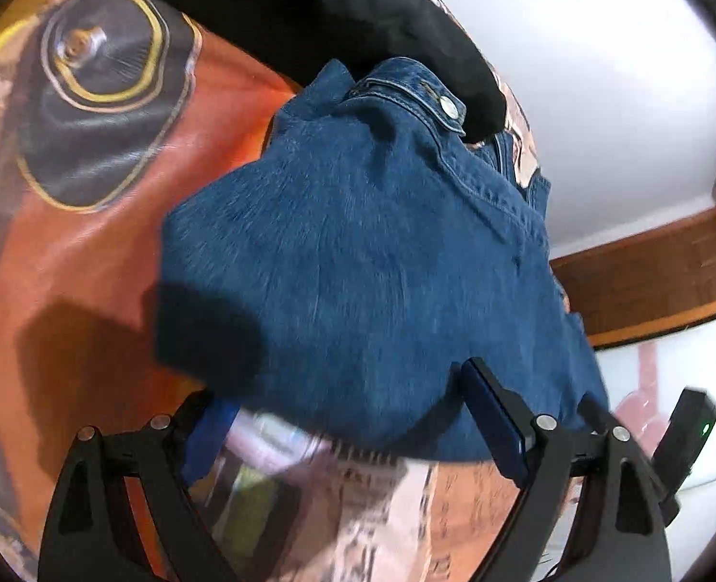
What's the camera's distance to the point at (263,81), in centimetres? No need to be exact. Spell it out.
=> Fourteen centimetres.
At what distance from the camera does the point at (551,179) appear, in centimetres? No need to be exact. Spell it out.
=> One hundred forty-six centimetres.
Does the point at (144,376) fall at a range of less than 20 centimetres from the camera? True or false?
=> True.
